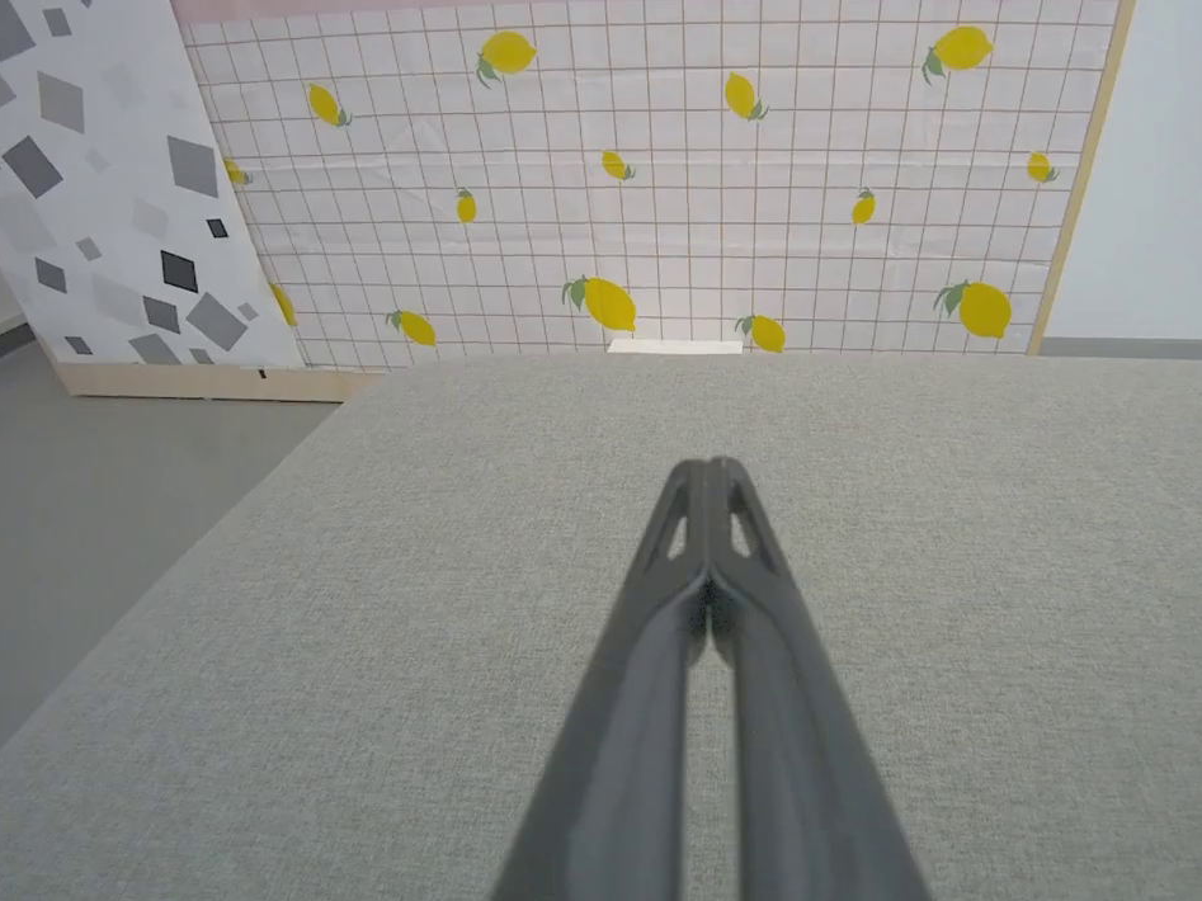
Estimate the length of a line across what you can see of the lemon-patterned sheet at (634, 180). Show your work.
Real size ≈ 121.6 cm
Edges: (238, 190), (1078, 169)
Size in the image = √((1078 − 238)² + (190 − 169)²) = 840 px
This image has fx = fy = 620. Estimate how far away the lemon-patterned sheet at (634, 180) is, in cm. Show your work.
Distance from the camera = focal length × real size / size in the image = 620 × 121.6 / 840 = 89.8 cm
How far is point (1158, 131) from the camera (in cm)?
93.5
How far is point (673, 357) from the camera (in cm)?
48.1
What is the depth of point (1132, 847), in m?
0.19
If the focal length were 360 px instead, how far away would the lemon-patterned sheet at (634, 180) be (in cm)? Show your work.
Distance from the camera = focal length × real size / size in the image = 360 × 121.6 / 840 = 52.1 cm
